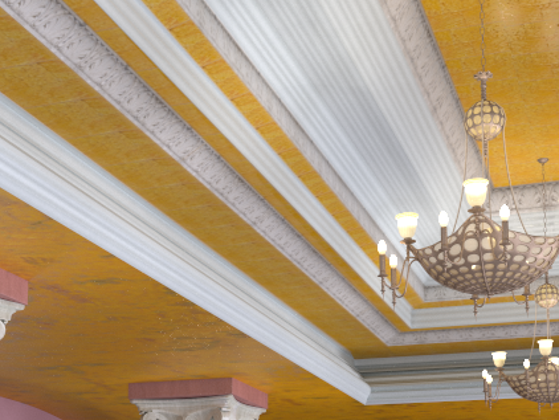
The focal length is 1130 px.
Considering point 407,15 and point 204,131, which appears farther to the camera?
point 407,15

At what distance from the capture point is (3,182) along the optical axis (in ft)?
17.2

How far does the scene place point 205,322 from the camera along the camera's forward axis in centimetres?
804

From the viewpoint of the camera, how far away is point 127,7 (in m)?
5.32

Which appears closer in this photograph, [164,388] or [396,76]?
[396,76]

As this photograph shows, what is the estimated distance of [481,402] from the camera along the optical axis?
38.6ft

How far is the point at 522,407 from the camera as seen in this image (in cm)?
1212

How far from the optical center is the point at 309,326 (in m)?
10.8

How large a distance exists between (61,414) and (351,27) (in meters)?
7.32

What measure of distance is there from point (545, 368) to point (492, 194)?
2096 millimetres

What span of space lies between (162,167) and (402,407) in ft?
20.5

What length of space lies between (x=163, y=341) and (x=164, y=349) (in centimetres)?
32

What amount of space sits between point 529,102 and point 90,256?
3.91 meters

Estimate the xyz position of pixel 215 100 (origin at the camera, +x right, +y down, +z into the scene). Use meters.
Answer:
(-0.35, -0.58, 6.34)

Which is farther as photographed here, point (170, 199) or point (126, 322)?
point (126, 322)

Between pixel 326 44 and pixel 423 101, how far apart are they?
5.33ft

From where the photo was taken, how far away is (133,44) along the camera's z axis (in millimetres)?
5406

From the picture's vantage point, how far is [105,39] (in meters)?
5.35

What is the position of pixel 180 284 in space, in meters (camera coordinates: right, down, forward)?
(-0.62, 0.47, 7.15)

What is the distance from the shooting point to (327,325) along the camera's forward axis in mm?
10747

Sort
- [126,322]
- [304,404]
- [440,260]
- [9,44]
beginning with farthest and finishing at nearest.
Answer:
[304,404], [126,322], [440,260], [9,44]

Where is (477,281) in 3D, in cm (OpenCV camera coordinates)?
(96, 36, 561)

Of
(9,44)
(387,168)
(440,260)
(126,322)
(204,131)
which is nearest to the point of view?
(9,44)
